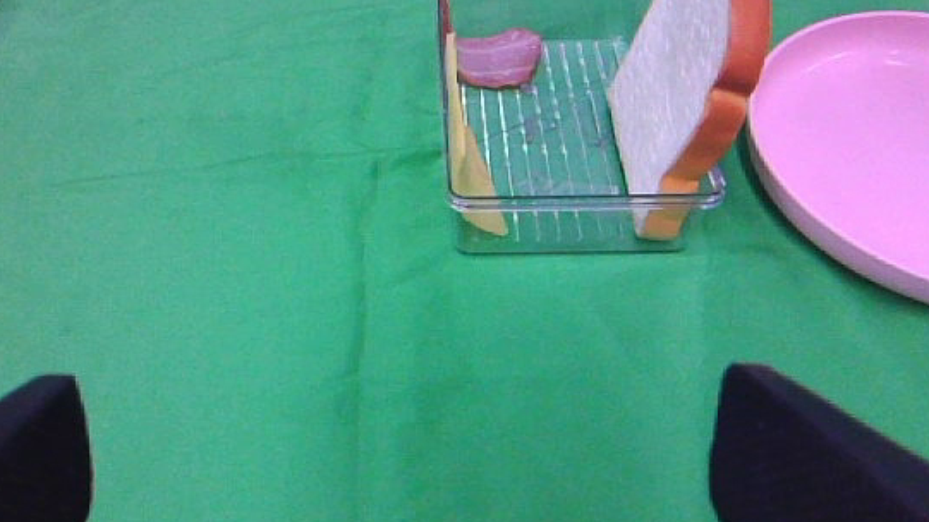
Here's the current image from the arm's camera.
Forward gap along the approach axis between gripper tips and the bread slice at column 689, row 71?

Roughly 0.29 m ahead of the tips.

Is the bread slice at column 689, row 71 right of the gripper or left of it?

Right, no doubt.

